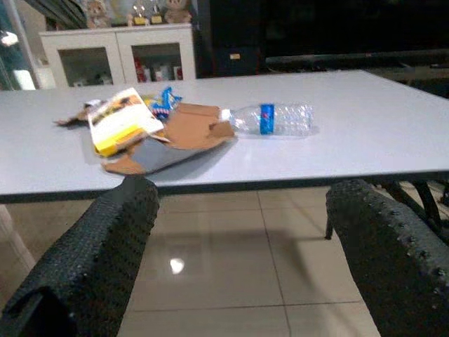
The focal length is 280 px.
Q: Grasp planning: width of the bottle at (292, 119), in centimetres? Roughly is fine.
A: approx. 5 centimetres
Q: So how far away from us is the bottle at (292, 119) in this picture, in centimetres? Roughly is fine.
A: approx. 46 centimetres
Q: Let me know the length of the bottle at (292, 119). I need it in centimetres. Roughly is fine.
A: approx. 14 centimetres
